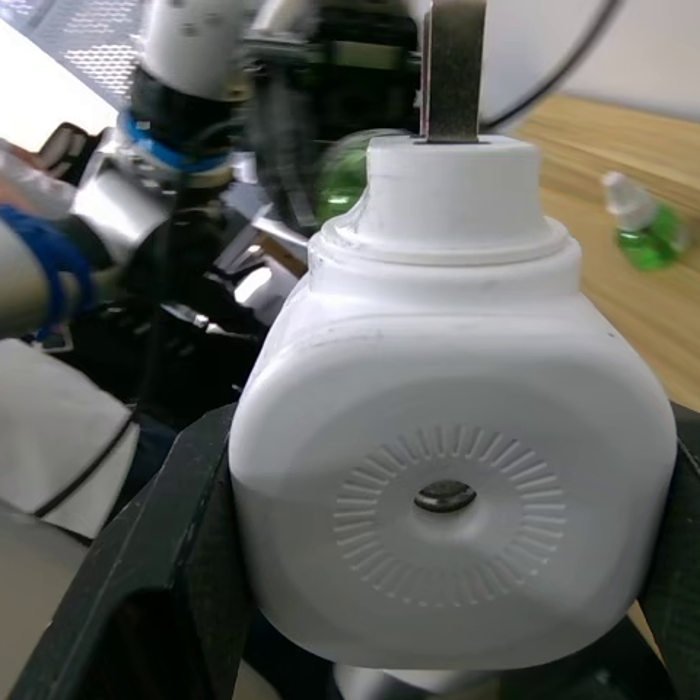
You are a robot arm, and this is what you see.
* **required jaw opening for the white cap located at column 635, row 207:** 1 inch.
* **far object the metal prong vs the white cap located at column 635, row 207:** The white cap.
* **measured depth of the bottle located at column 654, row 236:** 15 inches.
